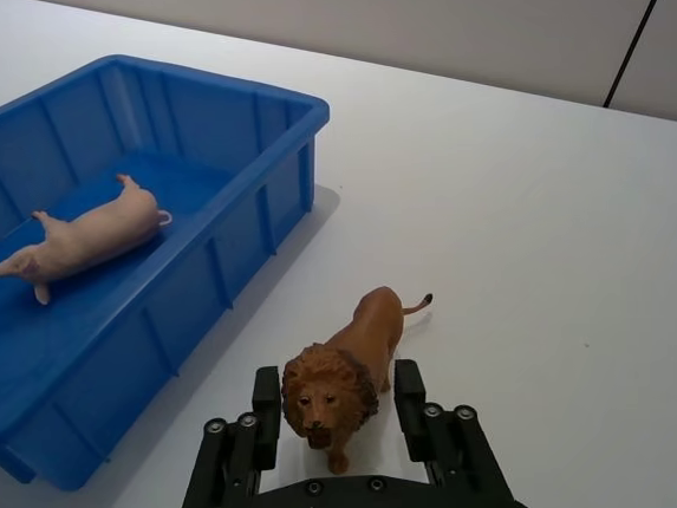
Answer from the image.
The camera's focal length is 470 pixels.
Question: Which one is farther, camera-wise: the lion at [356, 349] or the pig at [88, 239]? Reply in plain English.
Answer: Of the lion at [356, 349] and the pig at [88, 239], the more remote from the camera is the pig.

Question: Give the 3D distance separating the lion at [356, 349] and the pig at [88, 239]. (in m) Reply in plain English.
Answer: The Euclidean distance from the lion at [356, 349] to the pig at [88, 239] measures 0.176 metres.

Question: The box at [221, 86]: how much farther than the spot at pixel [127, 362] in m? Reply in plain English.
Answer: The distance from the camera to the box at [221, 86] minus the distance to the spot at pixel [127, 362] comes out to 0.113 metres.

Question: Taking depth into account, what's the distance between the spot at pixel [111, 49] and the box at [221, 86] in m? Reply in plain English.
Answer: The 3D distance between the spot at pixel [111, 49] and the box at [221, 86] comes to 0.307 metres.

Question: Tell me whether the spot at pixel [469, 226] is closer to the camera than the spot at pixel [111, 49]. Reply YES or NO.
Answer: YES.

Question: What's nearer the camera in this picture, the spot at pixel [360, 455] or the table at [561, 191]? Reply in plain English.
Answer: Of the spot at pixel [360, 455] and the table at [561, 191], the shallower in depth is the spot at pixel [360, 455].

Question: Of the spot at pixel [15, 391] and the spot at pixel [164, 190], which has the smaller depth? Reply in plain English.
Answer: Depth-wise, of the spot at pixel [15, 391] and the spot at pixel [164, 190], the nearer is the spot at pixel [15, 391].

